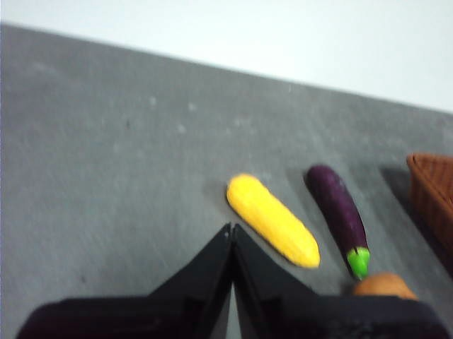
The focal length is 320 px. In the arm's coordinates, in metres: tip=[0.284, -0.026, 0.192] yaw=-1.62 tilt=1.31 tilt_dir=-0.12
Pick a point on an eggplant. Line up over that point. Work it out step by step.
Eggplant: at (339, 215)
Where the gripper would land: below the picture
Gap right in the picture ≈ 0.174 m
Gap up in the picture ≈ 0.197 m
Picture right, in the arm's axes = (cos(yaw), sin(yaw)) = (cos(-1.62), sin(-1.62)) = (-0.049, -0.999)
Picture up, in the arm's axes = (-sin(yaw), cos(yaw)) = (0.999, -0.049)
Move = gap right · picture right + gap up · picture up = 0.174 · (-0.049, -0.999) + 0.197 · (0.999, -0.049) = (0.188, -0.183) m
Target = tip + move = (0.284, -0.026) + (0.188, -0.183) = (0.472, -0.209) m
Length of the move = √(0.188² + (-0.183)²) = 0.262 m
Lined up to begin with (within 0.02 m)? 0.262 ≥ 0.02, so no
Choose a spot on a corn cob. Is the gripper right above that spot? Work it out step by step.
Corn cob: at (272, 219)
Where the gripper would land: below the picture
Gap right in the picture ≈ 0.081 m
Gap up in the picture ≈ 0.161 m
Picture right, in the arm's axes = (cos(yaw), sin(yaw)) = (cos(-1.62), sin(-1.62)) = (-0.049, -0.999)
Picture up, in the arm's axes = (-sin(yaw), cos(yaw)) = (0.999, -0.049)
Move = gap right · picture right + gap up · picture up = 0.081 · (-0.049, -0.999) + 0.161 · (0.999, -0.049) = (0.157, -0.089) m
Target = tip + move = (0.284, -0.026) + (0.157, -0.089) = (0.441, -0.115) m
Length of the move = √(0.157² + (-0.089)²) = 0.180 m
Lined up (within 0.02 m)? 0.180 ≥ 0.02, so no
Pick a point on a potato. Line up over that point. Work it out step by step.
Potato: at (383, 285)
Where the gripper would land: below the picture
Gap right in the picture ≈ 0.177 m
Gap up in the picture ≈ 0.088 m
Picture right, in the arm's axes = (cos(yaw), sin(yaw)) = (cos(-1.62), sin(-1.62)) = (-0.049, -0.999)
Picture up, in the arm's axes = (-sin(yaw), cos(yaw)) = (0.999, -0.049)
Move = gap right · picture right + gap up · picture up = 0.177 · (-0.049, -0.999) + 0.088 · (0.999, -0.049) = (0.079, -0.181) m
Target = tip + move = (0.284, -0.026) + (0.079, -0.181) = (0.363, -0.207) m
Length of the move = √(0.079² + (-0.181)²) = 0.197 m
Lined up to begin with (within 0.02 m)? 0.197 ≥ 0.02, so no
